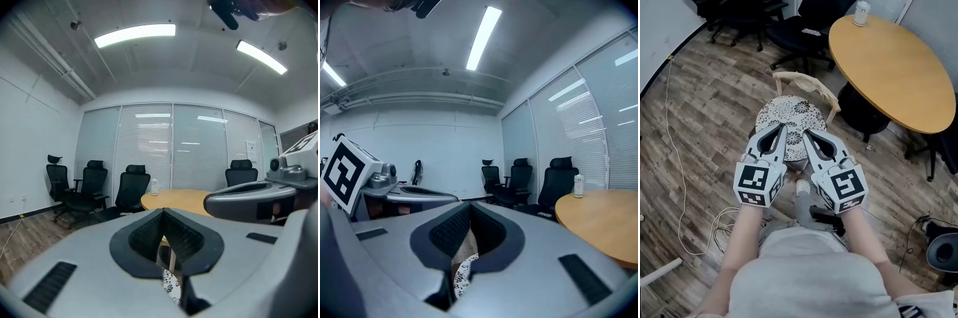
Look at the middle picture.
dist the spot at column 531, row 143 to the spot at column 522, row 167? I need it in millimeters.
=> 491 mm.
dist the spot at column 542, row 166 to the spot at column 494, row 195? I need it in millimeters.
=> 1039 mm.
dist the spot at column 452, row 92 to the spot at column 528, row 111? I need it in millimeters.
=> 2143 mm.
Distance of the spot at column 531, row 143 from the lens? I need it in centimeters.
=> 171.7 cm.
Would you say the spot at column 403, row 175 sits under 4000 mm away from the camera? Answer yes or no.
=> Yes.
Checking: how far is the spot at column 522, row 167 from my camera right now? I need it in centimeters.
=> 180.1 cm.
